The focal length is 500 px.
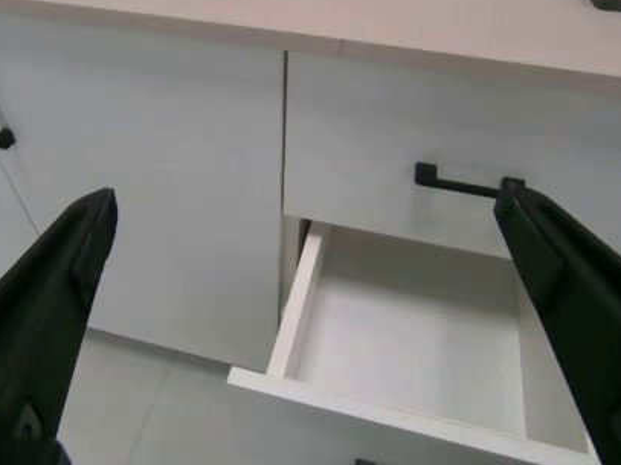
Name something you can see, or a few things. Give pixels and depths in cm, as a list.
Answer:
- open drawer (429,333): 70.2 cm

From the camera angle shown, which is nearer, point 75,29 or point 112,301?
point 75,29

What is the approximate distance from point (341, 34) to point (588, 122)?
0.731 feet

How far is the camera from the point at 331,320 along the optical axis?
0.702 meters

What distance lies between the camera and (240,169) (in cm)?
55.8

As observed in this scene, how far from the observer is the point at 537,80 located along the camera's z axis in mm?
404

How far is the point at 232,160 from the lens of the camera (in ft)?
1.808

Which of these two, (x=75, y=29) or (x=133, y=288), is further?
(x=133, y=288)

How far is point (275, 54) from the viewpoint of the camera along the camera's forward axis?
44.5 cm

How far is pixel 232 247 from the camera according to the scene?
0.661 metres

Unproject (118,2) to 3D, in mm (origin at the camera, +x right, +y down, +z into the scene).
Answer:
(-175, -209, 442)

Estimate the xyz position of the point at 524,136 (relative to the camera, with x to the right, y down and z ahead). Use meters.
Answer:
(0.190, -0.086, 0.462)

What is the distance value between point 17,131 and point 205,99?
27.1 centimetres

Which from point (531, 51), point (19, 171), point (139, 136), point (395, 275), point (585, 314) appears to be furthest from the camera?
point (395, 275)

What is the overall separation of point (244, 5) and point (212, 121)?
12.0cm

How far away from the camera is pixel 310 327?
0.691 metres

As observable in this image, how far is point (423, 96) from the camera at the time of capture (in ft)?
1.483

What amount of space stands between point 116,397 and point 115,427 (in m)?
0.058
